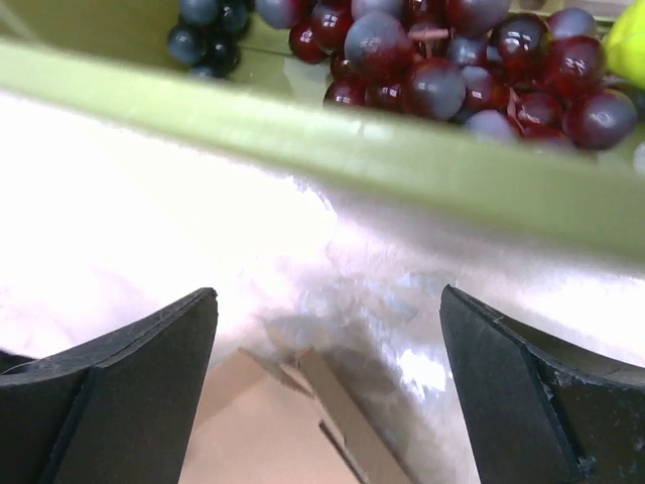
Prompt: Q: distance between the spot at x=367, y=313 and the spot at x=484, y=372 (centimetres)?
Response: ~11.4 cm.

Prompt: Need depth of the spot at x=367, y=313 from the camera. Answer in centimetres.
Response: ~21.8 cm.

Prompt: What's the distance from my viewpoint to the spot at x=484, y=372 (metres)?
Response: ~0.106 m.

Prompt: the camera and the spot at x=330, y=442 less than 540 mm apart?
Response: Yes.

